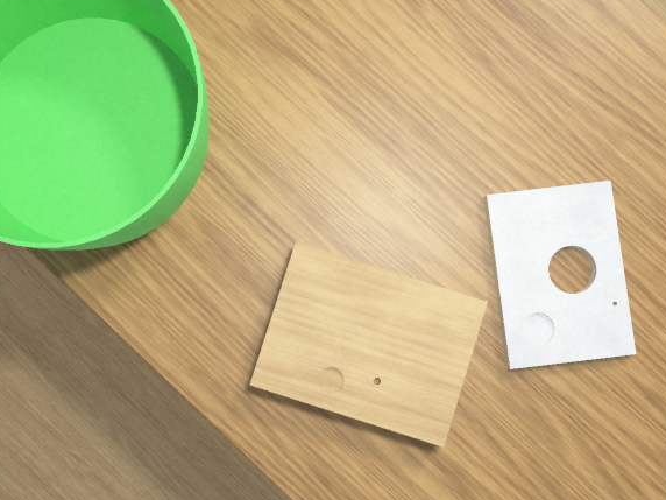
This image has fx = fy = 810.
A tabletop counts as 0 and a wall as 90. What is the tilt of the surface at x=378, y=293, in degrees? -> 0 deg
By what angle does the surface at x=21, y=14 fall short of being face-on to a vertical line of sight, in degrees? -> 83 deg
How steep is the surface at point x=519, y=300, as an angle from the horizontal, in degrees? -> 0 deg
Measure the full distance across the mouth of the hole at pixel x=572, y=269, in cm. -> 5 cm
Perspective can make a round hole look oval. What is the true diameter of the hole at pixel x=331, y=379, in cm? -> 2 cm
